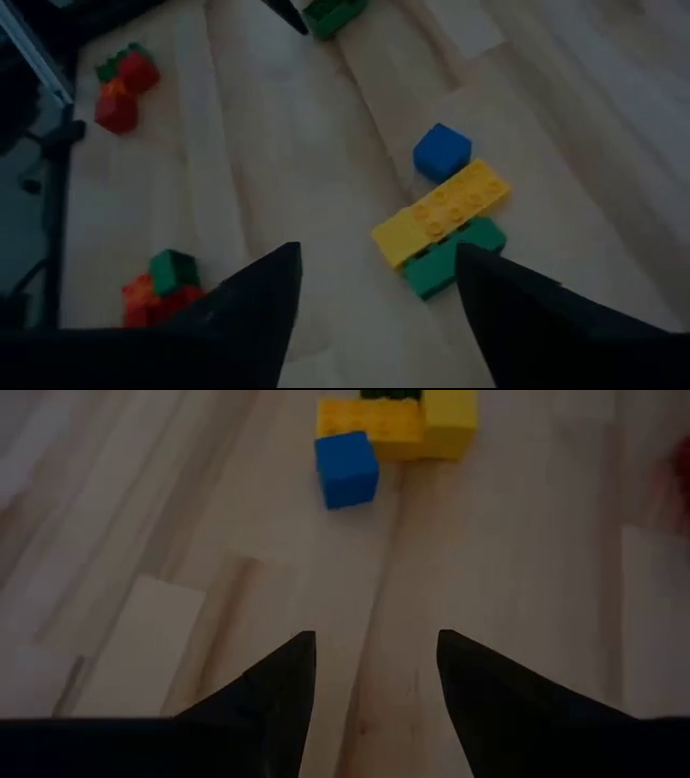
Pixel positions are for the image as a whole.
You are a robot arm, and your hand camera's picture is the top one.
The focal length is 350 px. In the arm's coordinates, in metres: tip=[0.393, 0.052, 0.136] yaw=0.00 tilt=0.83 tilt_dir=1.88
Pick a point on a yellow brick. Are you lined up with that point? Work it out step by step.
Yellow brick: at (441, 213)
Where the gripper would land if lowered vertically: (432, 306)
Error right in the image: about 0.013 m
Error up in the image: about 0.057 m
Image right, in the arm's axes = (cos(yaw), sin(yaw)) = (cos(0.00), sin(0.00)) = (1.000, 0.000)
Image up, in the arm's axes = (-sin(yaw), cos(yaw)) = (0.000, 1.000)
Move = error right * image right + error up * image up = 0.013 * (1.000, 0.000) + 0.057 * (0.000, 1.000) = (0.013, 0.057) m
New position = tip + move = (0.393, 0.052) + (0.013, 0.057) = (0.406, 0.109) m
Distance to move = sqrt(0.013^2 + 0.057^2) = 0.058 m
Lined up (within 0.02 m)? 0.058 >= 0.02, so no
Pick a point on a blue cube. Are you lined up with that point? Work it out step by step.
Blue cube: at (441, 150)
Where the gripper would land if lowered vertically: (432, 306)
Error right in the image: about 0.018 m
Error up in the image: about 0.101 m
Image right, in the arm's axes = (cos(yaw), sin(yaw)) = (cos(0.00), sin(0.00)) = (1.000, 0.000)
Image up, in the arm's axes = (-sin(yaw), cos(yaw)) = (0.000, 1.000)
Move = error right * image right + error up * image up = 0.018 * (1.000, 0.000) + 0.101 * (0.000, 1.000) = (0.018, 0.101) m
New position = tip + move = (0.393, 0.052) + (0.018, 0.101) = (0.411, 0.153) m
Distance to move = sqrt(0.018^2 + 0.101^2) = 0.103 m
Lined up (within 0.02 m)? 0.103 >= 0.02, so no
